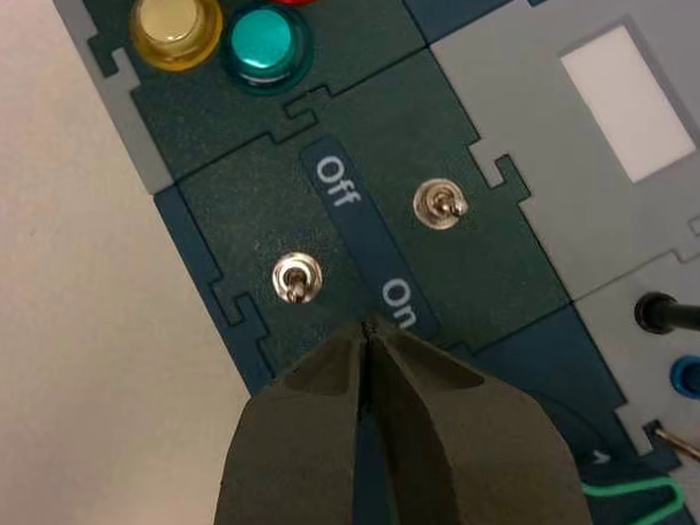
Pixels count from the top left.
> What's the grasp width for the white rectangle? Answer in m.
0.024 m
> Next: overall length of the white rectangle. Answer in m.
0.049 m
